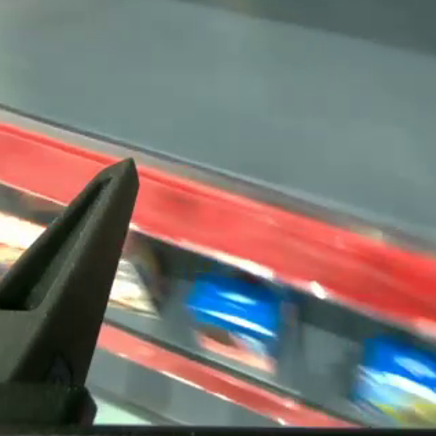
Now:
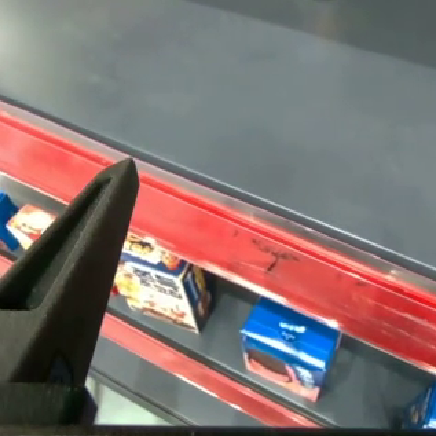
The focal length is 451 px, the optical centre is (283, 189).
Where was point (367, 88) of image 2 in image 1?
[273, 54]
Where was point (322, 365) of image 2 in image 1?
[274, 335]
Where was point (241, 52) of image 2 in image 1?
[155, 29]
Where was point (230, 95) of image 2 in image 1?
[143, 67]
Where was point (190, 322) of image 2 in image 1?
[145, 306]
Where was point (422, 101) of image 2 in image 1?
[324, 62]
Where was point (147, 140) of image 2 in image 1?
[62, 112]
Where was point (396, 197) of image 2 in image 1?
[295, 146]
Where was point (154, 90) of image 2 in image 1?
[70, 67]
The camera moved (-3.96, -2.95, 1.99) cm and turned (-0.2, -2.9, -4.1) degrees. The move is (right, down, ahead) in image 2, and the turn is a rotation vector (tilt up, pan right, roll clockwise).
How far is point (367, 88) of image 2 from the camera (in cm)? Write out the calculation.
Match in image 1: (273, 54)
Lens distortion: small
Without the rotation = (273, 54) rotated by (0.2, 2.9, 4.1) degrees = (306, 53)
Disparity in x = 306 - 367 = -61 px
Pixels from centre = 306 - 283 = 23 px
Depth = (focal length * move right - pixels from centre * move ahead) / disparity = (451 * (-3.96) - 23 * 1.99) / (-61) = (-1785.96 - 45.77) / (-61) = -1831.73 / (-61) = 30.0 cm
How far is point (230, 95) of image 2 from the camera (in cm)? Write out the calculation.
Match in image 1: (143, 67)
Lens distortion: small
Without the rotation = (143, 67) rotated by (0.2, 2.9, 4.1) degrees = (176, 58)
Disparity in x = 176 - 230 = -54 px
Pixels from centre = 176 - 283 = -107 px
Depth = (focal length * move right - pixels from centre * move ahead) / disparity = (451 * (-3.96) - (-107) * 1.99) / (-54) = (-1785.96 - (-212.93)) / (-54) = -1573.03 / (-54) = 29.1 cm
